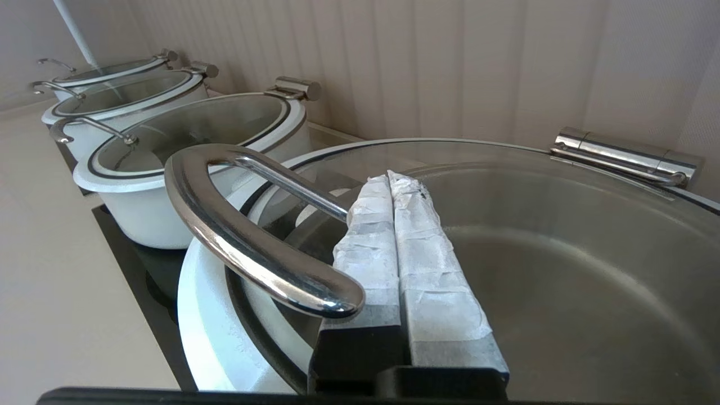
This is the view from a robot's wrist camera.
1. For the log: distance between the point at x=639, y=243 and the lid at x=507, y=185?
about 98 millimeters
